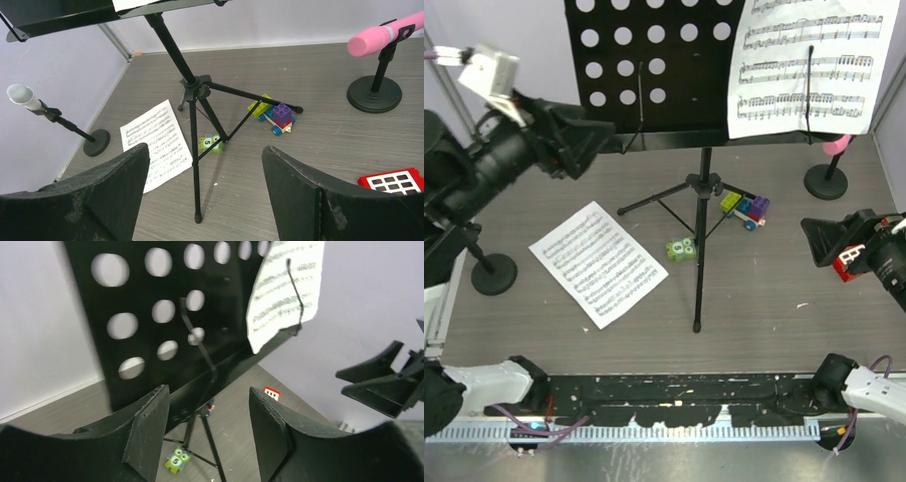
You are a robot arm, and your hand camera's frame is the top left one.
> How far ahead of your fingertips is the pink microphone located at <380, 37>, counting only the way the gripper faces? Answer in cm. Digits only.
24.7
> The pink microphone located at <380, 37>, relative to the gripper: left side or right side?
right
